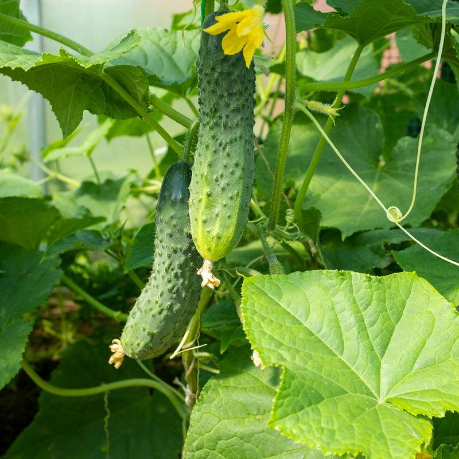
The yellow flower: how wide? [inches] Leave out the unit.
1.0
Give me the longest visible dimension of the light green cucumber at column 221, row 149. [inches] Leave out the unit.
4.9
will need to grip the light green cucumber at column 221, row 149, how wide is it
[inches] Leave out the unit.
1.1
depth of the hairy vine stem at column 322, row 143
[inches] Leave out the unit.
22.3
